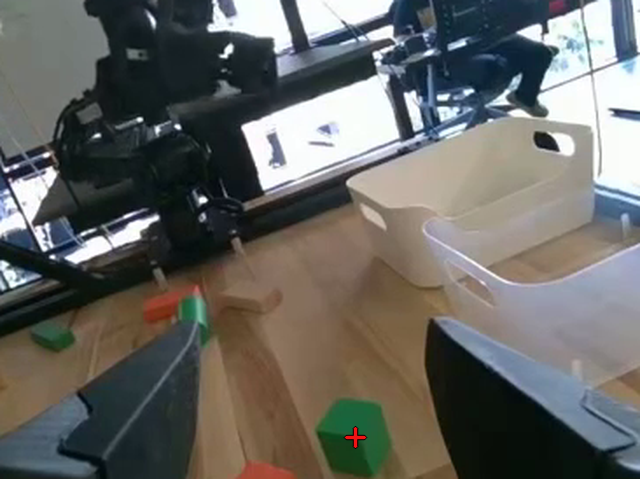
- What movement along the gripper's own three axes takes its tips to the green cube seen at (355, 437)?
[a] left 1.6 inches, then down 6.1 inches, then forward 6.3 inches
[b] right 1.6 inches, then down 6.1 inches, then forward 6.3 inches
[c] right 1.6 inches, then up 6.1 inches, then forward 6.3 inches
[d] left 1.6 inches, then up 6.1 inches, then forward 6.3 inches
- b
